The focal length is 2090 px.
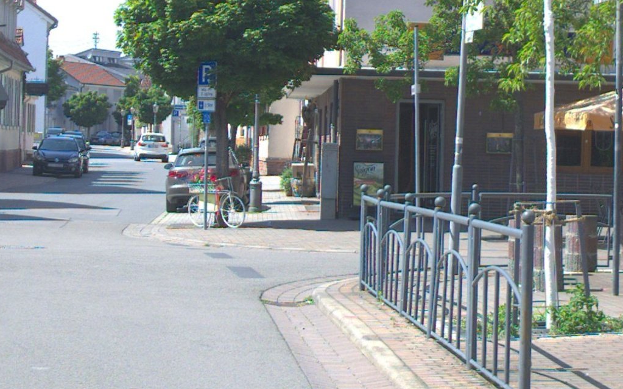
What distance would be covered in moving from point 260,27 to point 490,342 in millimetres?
22741

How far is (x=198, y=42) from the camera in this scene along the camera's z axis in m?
37.3

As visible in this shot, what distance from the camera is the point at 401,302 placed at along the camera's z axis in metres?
18.5

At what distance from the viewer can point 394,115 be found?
40450 mm

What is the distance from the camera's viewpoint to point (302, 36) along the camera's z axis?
37.1m

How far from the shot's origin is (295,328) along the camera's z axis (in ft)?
55.5

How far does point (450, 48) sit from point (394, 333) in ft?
67.3

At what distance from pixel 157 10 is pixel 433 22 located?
5.31 metres

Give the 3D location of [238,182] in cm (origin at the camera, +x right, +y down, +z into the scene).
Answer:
(-135, -23, 3829)

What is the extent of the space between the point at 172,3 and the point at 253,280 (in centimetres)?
1563

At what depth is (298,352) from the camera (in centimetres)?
1481

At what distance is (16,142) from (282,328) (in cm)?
5986

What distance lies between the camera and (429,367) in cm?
1323

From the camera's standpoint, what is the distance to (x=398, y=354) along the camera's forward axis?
46.1ft

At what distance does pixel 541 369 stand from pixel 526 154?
90.8 feet

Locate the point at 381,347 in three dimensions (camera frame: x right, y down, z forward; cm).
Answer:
(50, 107, 1481)

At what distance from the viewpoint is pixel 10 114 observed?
248 ft

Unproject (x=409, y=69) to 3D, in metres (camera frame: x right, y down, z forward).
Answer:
(1.71, -2.16, 36.40)
